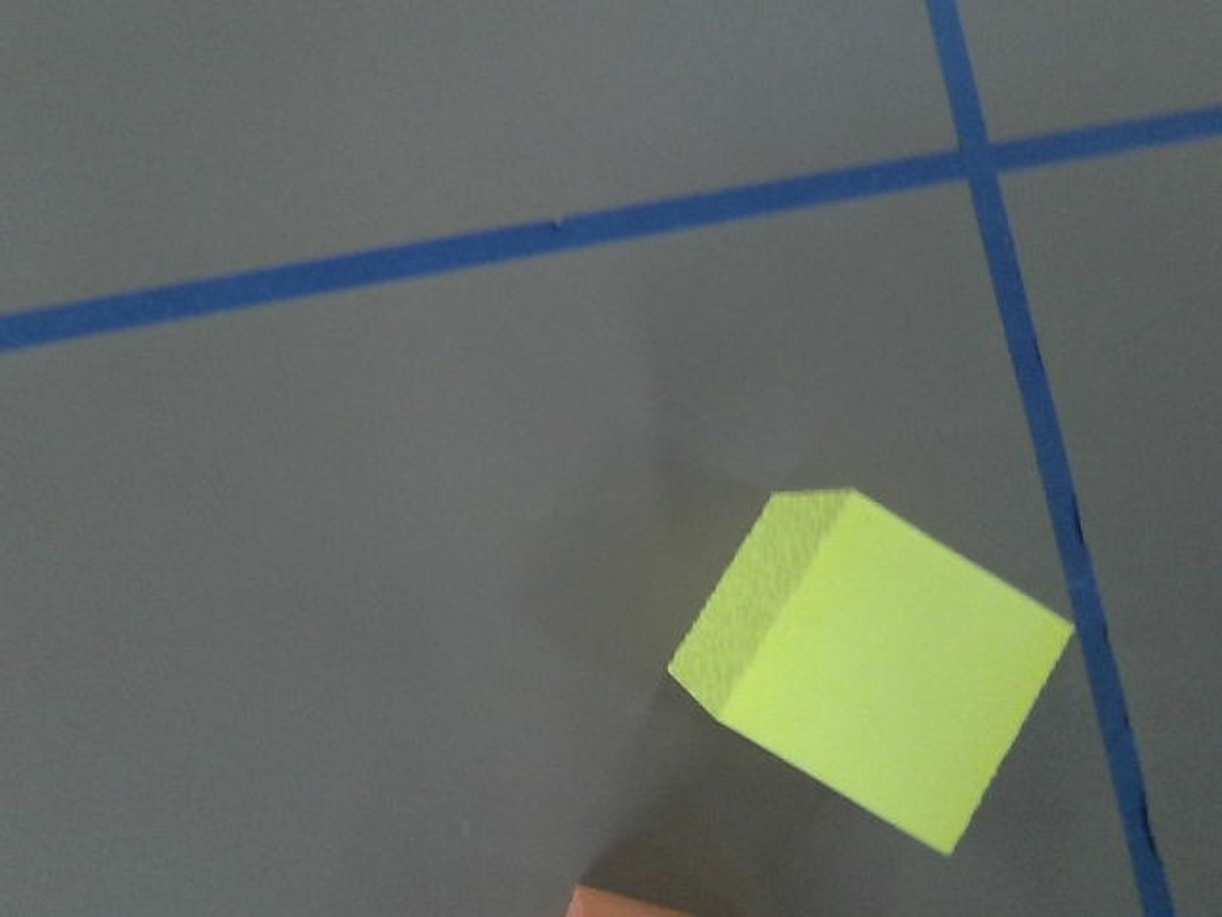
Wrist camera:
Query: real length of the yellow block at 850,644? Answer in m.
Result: 0.089m
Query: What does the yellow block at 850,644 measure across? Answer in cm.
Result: 6.1cm
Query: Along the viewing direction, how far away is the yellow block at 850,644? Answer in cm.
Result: 20.3cm
